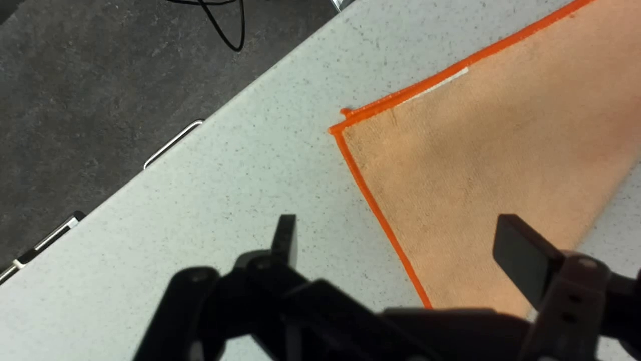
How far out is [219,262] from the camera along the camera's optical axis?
1.098ft

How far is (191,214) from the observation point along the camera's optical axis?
0.320 meters

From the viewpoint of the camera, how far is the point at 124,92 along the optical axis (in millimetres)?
1279

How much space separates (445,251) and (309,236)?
0.111m

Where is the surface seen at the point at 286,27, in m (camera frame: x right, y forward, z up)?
(-0.108, 1.115, 0.465)

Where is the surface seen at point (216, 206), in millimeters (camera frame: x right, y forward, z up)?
(-90, 313, -22)

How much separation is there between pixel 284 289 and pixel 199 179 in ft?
0.748

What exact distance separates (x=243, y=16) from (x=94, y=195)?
0.930 m

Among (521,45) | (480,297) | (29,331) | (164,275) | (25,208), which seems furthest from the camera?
(25,208)

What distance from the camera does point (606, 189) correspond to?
0.845 feet

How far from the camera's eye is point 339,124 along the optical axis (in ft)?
0.871

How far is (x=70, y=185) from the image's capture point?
1.456 meters

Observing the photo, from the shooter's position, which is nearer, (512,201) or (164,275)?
(512,201)

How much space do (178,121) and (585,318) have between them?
1.355 metres

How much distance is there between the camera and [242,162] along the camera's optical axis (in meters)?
0.295

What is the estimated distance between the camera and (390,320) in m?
0.090

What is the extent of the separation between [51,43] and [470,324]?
158.5cm

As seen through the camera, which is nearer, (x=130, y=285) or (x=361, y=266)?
(x=361, y=266)

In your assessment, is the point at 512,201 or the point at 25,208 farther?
the point at 25,208

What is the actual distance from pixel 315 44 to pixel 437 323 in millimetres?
209

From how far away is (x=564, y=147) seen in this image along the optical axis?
25.1 cm

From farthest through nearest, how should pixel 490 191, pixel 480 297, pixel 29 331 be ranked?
1. pixel 29 331
2. pixel 480 297
3. pixel 490 191

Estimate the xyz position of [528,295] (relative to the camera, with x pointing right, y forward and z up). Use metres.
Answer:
(0.075, 0.134, -0.041)
